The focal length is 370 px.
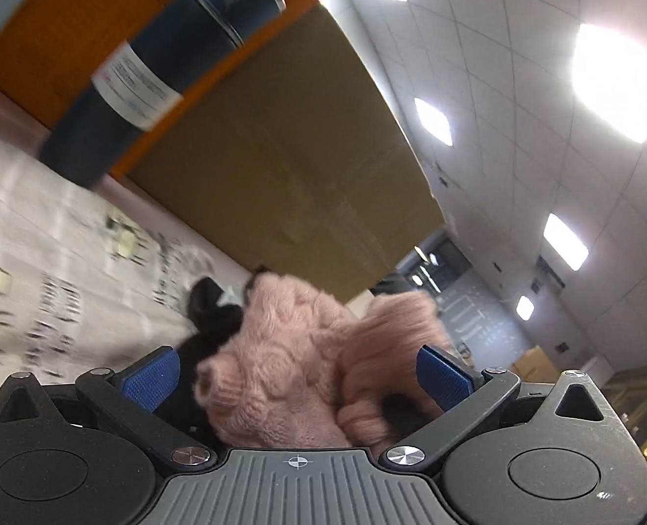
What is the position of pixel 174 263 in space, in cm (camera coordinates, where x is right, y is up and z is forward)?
(-12.5, -0.1, 29.0)

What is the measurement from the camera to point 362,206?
50.5 centimetres

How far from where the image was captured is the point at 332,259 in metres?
0.549

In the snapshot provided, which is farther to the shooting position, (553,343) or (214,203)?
(553,343)

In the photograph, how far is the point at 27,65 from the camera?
0.191 meters

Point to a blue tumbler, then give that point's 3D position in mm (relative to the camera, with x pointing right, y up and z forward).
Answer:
(162, 70), at (-110, 134, 212)

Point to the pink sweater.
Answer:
(278, 363)

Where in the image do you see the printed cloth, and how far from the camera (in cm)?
(5, 217), 14.2 cm

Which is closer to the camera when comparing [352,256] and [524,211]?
[352,256]

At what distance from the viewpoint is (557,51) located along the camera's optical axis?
1.629 meters

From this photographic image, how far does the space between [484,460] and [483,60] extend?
312.3 centimetres

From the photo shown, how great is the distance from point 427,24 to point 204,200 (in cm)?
322.6

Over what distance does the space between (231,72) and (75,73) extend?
151mm

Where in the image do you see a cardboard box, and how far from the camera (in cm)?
(298, 143), 40.3 cm

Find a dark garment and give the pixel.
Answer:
(210, 315)

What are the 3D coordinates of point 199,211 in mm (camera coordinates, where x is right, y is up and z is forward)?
(-143, 59, 405)

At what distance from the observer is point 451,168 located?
4.537 m

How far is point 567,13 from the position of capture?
1.316 m

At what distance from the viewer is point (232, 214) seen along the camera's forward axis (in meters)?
0.429

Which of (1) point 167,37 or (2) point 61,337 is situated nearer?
(2) point 61,337

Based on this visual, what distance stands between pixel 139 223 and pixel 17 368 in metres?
0.208

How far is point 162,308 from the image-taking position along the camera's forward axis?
22.8 cm
